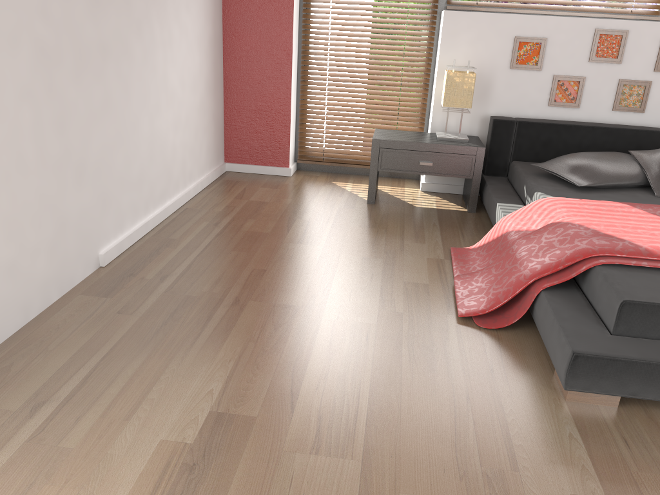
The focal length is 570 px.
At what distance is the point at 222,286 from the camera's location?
8.10 feet

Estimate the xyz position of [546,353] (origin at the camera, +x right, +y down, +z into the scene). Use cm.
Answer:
(79, 39, 209)

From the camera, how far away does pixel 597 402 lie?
1810mm

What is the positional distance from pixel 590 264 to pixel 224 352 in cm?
136

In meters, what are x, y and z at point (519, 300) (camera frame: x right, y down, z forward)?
(0.75, 0.21, 2.28)

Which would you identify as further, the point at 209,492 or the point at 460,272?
the point at 460,272

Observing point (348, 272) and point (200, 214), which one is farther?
point (200, 214)

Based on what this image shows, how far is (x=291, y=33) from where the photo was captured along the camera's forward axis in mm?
3940

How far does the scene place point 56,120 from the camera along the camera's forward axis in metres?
2.15

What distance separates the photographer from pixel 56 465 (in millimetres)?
1451

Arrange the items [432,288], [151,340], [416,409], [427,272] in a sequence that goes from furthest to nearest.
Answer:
1. [427,272]
2. [432,288]
3. [151,340]
4. [416,409]

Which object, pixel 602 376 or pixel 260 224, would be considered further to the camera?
pixel 260 224

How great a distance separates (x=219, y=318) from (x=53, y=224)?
73cm

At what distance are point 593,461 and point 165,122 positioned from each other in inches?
103

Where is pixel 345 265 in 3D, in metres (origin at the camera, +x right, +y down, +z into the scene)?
(0.08, 0.09, 2.75)

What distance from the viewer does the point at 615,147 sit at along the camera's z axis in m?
3.66

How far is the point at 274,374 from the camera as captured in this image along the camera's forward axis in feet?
6.14

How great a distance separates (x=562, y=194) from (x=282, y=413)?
6.72ft

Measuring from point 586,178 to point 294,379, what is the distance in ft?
6.97

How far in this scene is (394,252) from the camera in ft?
9.65

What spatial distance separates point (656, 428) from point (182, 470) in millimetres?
1384

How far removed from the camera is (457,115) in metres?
3.90

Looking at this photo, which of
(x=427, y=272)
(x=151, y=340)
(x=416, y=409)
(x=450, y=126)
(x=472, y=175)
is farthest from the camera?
(x=450, y=126)
